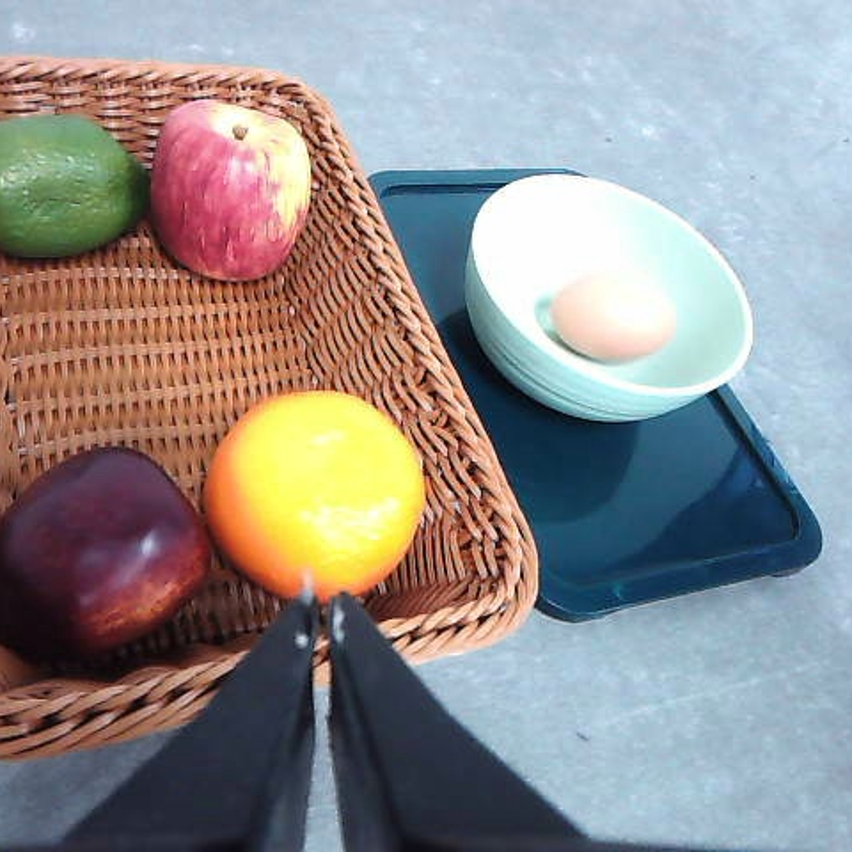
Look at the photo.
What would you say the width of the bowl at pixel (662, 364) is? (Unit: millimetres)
138 millimetres
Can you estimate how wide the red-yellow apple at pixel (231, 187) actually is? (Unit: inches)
2.6 inches
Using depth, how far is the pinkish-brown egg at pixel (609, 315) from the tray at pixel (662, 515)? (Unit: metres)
0.110 metres
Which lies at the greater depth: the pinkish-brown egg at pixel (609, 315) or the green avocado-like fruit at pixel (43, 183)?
The pinkish-brown egg
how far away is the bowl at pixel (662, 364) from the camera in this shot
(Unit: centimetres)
40.4 centimetres
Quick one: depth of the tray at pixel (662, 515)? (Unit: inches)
14.9 inches
